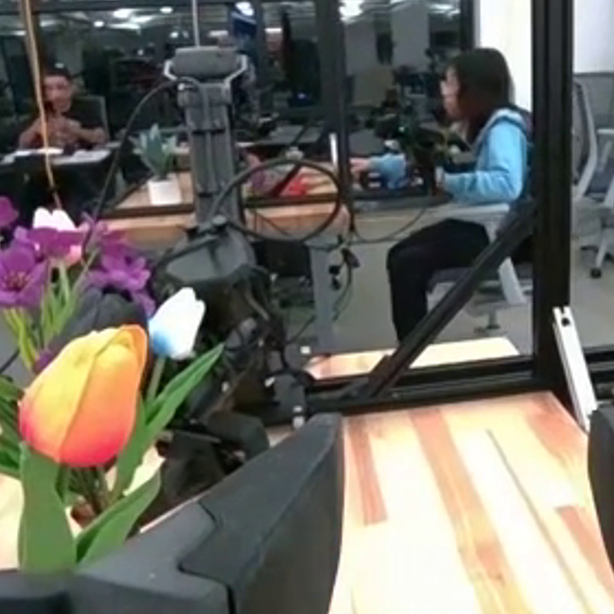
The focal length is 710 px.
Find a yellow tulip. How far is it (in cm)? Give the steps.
Pixel: (80, 404)
Opposite edges: (69, 466), (91, 334)
Apparent span = √((91 − 69)² + (466 − 334)²) = 134 px
Real span ≈ 4.1 cm
Depth = focal length × real span / apparent span = 710 × 4.1 / 134 = 21.7 cm
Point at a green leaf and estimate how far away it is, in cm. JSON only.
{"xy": [44, 529], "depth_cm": 24.1}
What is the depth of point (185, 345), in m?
0.471
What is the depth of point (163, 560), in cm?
6.2
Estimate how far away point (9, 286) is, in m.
0.345
